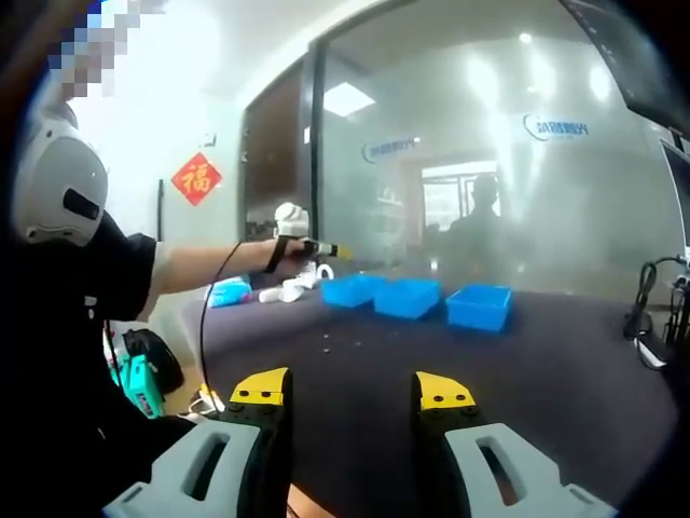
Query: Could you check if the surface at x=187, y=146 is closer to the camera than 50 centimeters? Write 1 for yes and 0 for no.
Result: 0
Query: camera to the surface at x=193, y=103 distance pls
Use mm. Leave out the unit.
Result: 1188
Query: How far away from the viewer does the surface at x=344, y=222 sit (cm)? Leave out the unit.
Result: 100.0
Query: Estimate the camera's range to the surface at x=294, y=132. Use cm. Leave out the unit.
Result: 123.2
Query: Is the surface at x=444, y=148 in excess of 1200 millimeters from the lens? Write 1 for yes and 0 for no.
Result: 0
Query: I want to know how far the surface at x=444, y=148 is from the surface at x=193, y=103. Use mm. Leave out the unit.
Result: 2045
